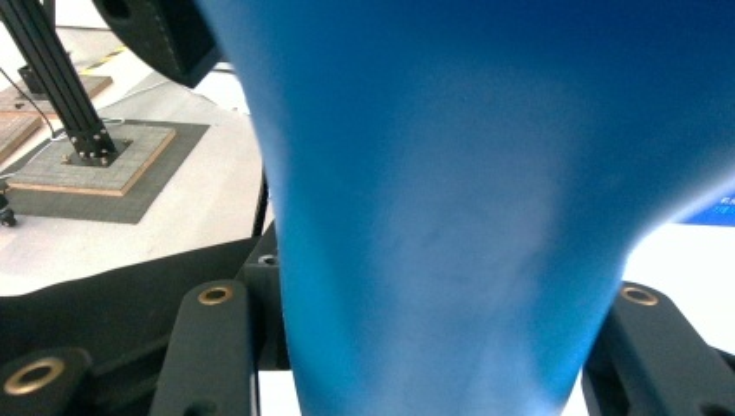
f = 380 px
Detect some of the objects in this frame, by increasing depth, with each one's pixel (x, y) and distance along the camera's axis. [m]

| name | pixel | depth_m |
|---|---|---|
| black metal stand | [26, 21] | 1.089 |
| wooden board | [47, 172] | 1.307 |

